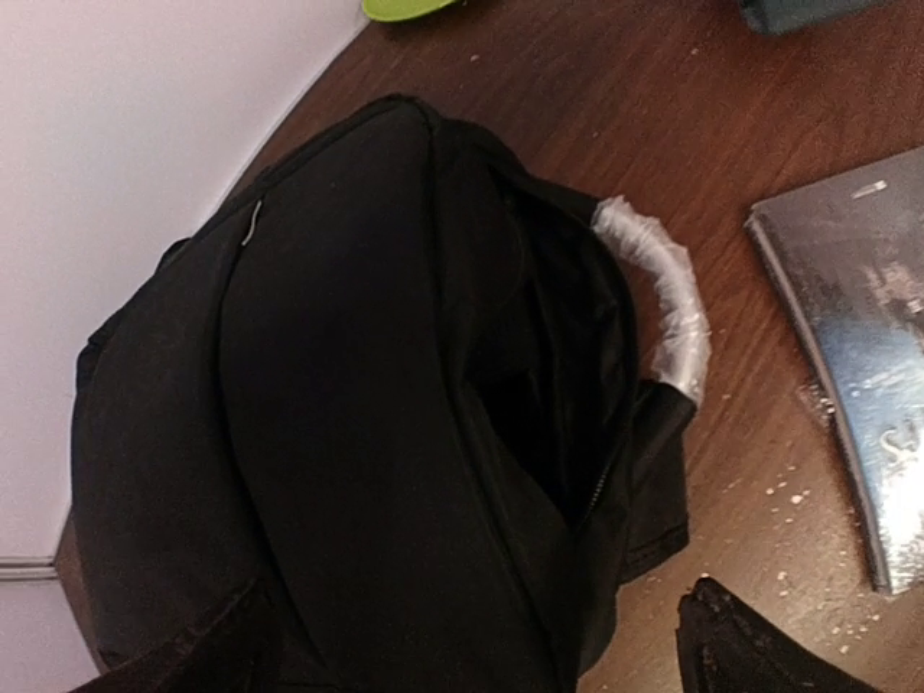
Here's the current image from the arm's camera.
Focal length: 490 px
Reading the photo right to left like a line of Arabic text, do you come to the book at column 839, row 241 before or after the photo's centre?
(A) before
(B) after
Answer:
(A) before
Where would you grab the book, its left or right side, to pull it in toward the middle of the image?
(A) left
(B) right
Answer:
(A) left
